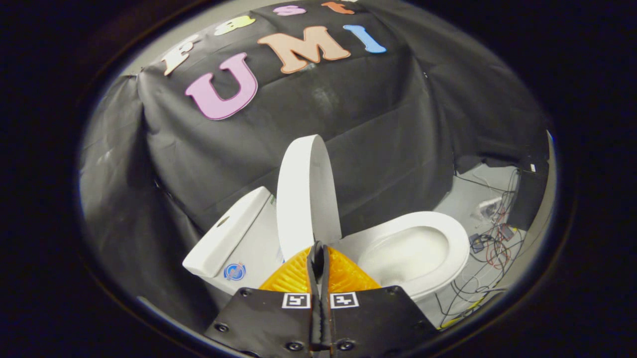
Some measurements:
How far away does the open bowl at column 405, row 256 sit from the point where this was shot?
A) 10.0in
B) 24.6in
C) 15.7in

C)

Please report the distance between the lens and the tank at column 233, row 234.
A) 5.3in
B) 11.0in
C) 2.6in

B)

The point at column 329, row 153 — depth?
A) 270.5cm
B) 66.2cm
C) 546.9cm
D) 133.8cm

B)

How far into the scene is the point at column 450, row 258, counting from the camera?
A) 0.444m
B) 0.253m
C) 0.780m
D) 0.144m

B)

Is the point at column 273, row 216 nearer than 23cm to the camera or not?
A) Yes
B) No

B)

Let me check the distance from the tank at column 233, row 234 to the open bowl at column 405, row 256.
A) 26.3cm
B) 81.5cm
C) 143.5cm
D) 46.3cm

D)

